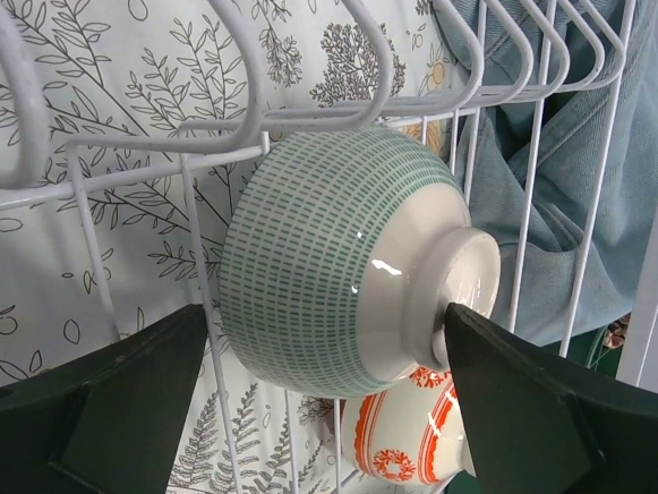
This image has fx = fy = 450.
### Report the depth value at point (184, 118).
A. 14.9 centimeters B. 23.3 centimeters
A.

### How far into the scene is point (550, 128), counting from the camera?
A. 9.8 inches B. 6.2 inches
A.

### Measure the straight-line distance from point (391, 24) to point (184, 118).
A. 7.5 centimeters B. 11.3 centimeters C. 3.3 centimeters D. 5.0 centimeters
B.

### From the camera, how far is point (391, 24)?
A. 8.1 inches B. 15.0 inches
A.

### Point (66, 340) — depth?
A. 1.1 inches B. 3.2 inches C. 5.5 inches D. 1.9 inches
C.

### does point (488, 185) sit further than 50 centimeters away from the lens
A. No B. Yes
A.

